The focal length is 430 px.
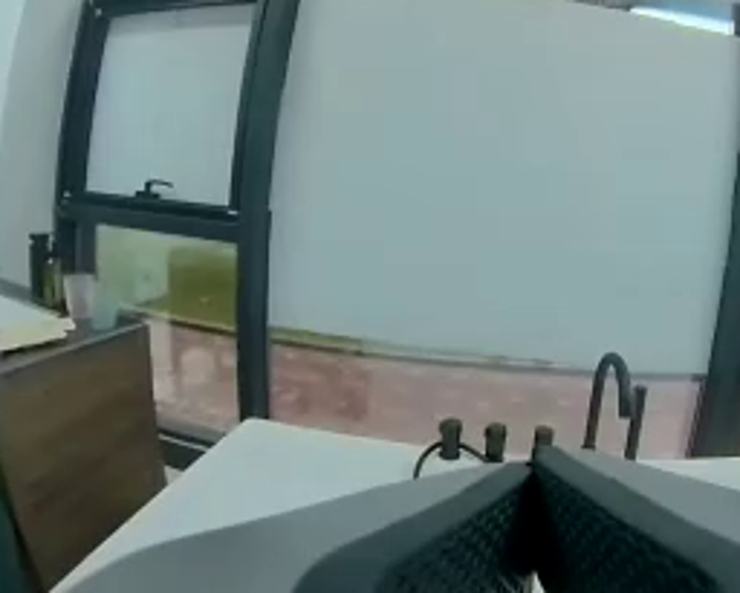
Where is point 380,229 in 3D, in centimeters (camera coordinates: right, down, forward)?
(2.7, -20.5, 137.2)

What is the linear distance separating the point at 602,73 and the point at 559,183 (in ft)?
1.248

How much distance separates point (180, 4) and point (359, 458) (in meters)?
1.558

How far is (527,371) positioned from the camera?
1.331 metres

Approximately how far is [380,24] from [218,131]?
2.060ft

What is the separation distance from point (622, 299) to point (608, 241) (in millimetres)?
195

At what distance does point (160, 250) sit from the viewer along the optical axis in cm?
162.0

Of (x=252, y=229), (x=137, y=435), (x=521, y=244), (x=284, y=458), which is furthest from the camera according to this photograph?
(x=252, y=229)

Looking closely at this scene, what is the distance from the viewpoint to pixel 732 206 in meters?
1.035

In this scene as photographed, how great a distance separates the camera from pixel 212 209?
4.809 ft

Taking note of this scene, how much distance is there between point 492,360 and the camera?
135.4 centimetres

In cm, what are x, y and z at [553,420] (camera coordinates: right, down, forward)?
(58.2, 42.8, 133.9)

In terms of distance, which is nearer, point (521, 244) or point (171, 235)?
point (521, 244)

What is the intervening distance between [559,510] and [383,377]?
1.395 metres

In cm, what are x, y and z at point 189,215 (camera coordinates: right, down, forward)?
(-61.0, -25.6, 149.6)

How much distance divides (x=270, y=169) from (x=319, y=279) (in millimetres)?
383

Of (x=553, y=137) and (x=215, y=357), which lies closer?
(x=553, y=137)

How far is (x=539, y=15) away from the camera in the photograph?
1.108m

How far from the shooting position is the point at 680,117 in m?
1.034

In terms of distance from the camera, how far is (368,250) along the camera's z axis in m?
1.396

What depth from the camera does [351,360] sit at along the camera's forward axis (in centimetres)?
148.8

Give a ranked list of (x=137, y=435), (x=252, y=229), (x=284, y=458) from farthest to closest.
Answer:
(x=252, y=229) > (x=137, y=435) > (x=284, y=458)

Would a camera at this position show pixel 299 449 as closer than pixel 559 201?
Yes
